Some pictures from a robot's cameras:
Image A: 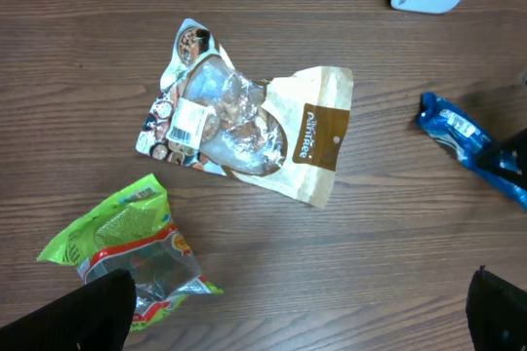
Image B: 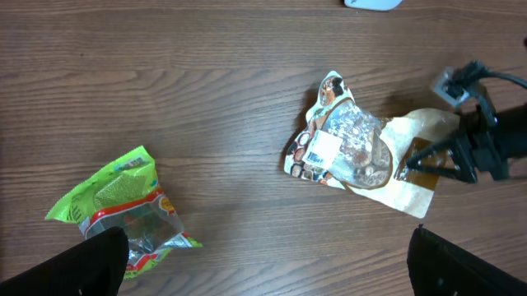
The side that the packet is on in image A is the right.
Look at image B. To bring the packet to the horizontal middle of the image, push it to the left.
